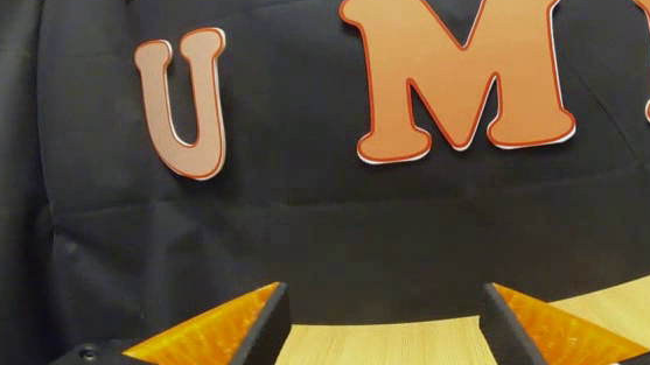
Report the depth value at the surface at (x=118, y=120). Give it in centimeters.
~70.5 centimeters.
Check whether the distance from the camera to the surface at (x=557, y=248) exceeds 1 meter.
Nope.
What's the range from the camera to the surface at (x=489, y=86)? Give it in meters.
~0.492 meters.
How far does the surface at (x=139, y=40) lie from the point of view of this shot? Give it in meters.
~0.646 meters.
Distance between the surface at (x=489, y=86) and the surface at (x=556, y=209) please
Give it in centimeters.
~26.8 centimeters.
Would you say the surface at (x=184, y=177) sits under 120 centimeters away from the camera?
Yep.
